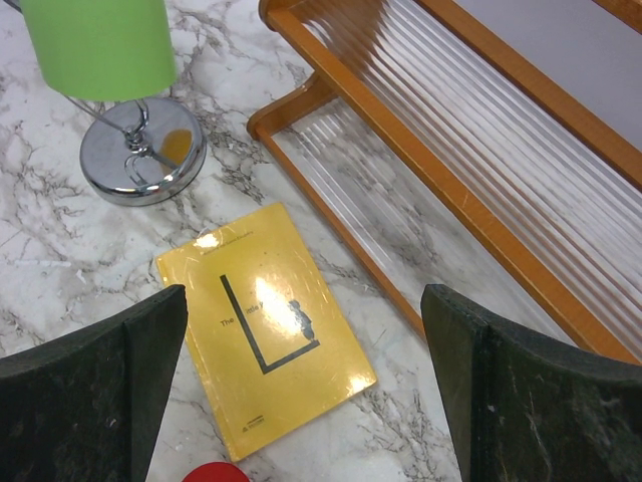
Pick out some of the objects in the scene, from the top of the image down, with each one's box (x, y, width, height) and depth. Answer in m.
- green lamp: [20, 0, 186, 206], 0.250 m
- wooden rack: [248, 0, 394, 363], 0.318 m
- yellow book: [156, 204, 220, 257], 0.377 m

